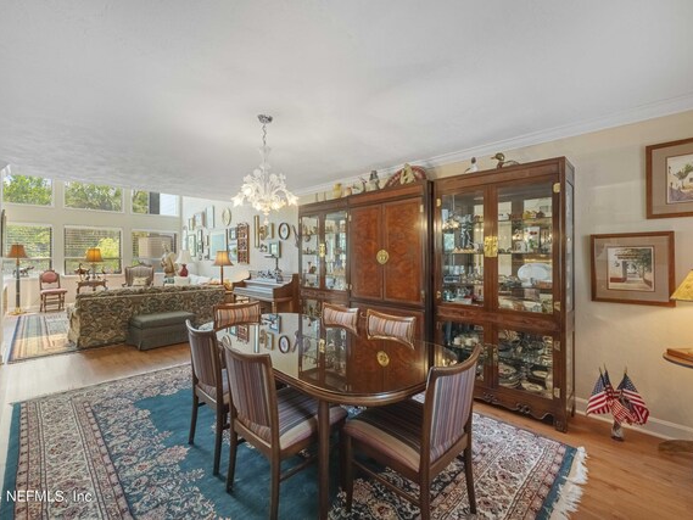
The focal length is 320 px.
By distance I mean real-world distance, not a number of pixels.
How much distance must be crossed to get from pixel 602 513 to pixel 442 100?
2.70 m

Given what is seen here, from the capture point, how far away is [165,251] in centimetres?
965

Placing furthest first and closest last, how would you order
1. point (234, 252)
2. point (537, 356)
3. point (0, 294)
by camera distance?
point (234, 252) > point (0, 294) > point (537, 356)

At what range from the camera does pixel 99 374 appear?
3587mm

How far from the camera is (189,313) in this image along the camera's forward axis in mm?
4936

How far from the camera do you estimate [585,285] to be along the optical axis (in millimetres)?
2819

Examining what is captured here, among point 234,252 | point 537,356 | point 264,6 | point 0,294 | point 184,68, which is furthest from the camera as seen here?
point 234,252

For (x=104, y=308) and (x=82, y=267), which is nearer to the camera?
(x=104, y=308)

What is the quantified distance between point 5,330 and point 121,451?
5.25 m

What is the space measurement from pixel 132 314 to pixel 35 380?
1421 mm

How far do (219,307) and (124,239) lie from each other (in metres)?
7.85

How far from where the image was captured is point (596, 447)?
2331 millimetres

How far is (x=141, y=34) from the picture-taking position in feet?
5.43

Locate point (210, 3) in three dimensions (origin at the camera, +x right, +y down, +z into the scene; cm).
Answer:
(-61, -115, 146)

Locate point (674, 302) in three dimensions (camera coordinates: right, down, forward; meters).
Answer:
(2.48, 0.32, 2.45)

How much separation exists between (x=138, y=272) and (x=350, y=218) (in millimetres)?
6718

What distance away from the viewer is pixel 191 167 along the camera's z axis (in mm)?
4146

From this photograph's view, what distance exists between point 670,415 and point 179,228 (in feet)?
35.8

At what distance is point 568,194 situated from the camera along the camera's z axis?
264 cm

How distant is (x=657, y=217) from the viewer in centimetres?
248

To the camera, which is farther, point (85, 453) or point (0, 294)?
point (0, 294)

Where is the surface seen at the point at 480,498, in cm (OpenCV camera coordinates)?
(76, 135, 182)
